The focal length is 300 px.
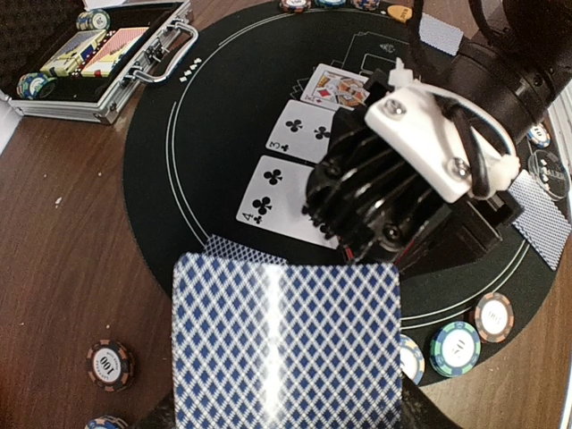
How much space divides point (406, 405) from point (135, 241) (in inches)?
8.93

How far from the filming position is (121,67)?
0.26 meters

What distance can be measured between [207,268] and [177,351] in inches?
0.84

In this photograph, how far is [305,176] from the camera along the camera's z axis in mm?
241

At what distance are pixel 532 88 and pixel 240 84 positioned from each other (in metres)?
0.26

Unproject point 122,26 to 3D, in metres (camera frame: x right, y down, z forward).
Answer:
(-0.254, -0.293, 0.331)

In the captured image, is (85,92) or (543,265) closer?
(543,265)

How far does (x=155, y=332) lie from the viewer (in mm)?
199

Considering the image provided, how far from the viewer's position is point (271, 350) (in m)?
0.07

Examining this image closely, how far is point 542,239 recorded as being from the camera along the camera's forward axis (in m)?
0.22

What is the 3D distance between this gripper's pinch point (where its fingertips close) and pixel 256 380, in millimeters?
35

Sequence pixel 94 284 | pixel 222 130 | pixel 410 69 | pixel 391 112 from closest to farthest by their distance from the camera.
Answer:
1. pixel 391 112
2. pixel 94 284
3. pixel 222 130
4. pixel 410 69

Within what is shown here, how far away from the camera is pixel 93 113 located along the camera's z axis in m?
0.26

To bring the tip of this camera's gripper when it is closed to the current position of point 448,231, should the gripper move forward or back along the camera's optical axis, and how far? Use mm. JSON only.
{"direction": "forward", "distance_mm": 40}

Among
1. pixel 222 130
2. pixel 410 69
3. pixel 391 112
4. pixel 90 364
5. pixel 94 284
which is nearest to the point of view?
pixel 391 112

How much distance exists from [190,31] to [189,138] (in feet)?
0.54

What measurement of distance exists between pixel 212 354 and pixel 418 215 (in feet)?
0.21

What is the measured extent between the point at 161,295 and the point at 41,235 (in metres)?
0.16

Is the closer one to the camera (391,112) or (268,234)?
(391,112)

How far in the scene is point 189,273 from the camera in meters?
0.07

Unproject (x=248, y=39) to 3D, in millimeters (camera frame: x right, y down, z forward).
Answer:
(-55, -219, 310)

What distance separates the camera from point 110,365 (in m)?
0.18

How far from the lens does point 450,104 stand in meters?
0.08

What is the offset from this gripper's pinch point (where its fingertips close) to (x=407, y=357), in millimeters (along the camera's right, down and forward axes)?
(76, 38, 88)

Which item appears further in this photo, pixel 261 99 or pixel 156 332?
pixel 261 99

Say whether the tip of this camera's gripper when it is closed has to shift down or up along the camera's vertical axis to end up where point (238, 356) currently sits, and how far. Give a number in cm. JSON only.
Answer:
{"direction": "up", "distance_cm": 2.2}

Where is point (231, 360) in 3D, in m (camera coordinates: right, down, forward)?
(-0.015, 0.032, 0.064)
